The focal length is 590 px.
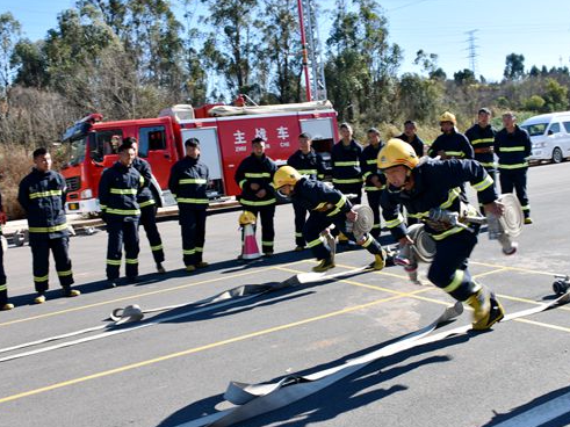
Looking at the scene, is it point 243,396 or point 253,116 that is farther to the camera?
point 253,116

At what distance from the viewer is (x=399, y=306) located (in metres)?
6.30

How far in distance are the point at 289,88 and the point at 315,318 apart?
2885 centimetres

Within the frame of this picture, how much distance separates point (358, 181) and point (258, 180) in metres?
1.87

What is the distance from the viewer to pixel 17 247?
589 inches

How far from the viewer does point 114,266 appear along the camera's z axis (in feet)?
29.0

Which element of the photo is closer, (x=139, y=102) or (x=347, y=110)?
(x=139, y=102)

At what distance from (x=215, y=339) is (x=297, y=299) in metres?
1.44

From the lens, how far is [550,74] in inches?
2705

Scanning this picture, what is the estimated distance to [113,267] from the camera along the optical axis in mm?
8839

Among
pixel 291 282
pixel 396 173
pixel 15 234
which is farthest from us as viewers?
pixel 15 234

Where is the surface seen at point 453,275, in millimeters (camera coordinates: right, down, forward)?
(1399, 516, 4848)

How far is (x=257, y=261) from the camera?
9.72 m

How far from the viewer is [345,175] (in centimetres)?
1045

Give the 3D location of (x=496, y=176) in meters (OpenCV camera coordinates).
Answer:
(4.16, -0.72, 11.49)

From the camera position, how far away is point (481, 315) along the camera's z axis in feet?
16.6

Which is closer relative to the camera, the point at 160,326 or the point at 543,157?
the point at 160,326

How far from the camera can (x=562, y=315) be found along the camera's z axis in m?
5.46

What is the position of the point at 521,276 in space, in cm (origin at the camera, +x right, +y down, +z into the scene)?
(288, 77, 707)

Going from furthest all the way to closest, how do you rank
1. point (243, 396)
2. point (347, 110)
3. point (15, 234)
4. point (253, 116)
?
point (347, 110) → point (253, 116) → point (15, 234) → point (243, 396)

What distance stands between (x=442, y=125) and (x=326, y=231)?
3858 mm

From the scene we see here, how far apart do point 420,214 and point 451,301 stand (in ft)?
5.63

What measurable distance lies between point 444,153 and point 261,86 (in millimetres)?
24190
